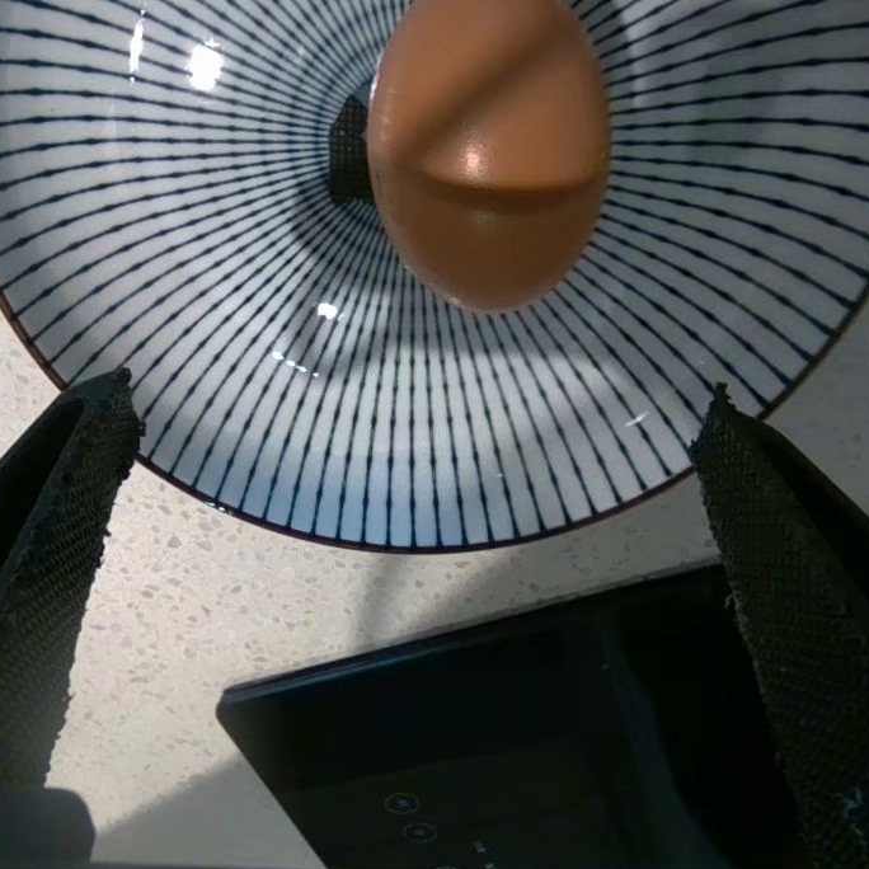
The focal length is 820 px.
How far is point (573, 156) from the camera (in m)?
0.13
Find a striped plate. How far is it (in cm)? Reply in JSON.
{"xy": [134, 229], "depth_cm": 18.2}
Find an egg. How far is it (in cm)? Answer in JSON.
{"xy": [489, 153], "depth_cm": 13.4}
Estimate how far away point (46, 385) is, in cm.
21.6
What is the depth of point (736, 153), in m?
0.16
